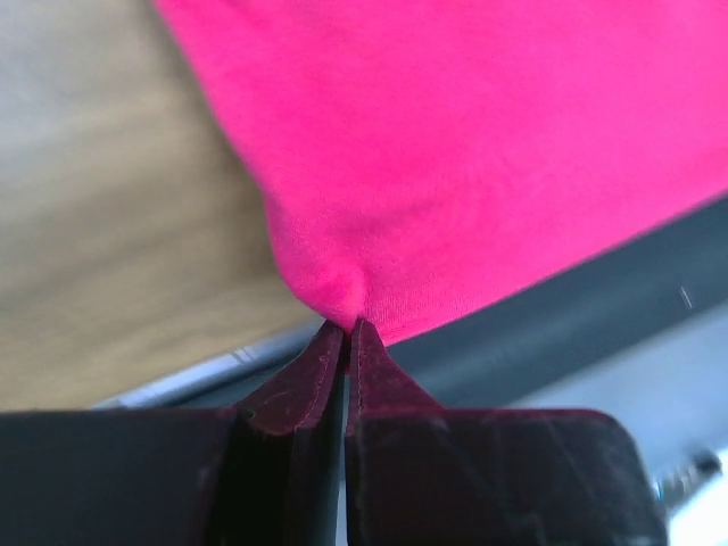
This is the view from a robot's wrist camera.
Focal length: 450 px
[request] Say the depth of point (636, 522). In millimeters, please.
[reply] 29
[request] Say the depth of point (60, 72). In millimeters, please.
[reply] 102
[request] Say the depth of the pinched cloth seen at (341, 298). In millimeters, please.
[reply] 144
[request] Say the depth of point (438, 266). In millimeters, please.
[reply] 167
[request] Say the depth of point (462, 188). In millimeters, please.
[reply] 160
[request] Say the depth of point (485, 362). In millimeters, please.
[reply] 236
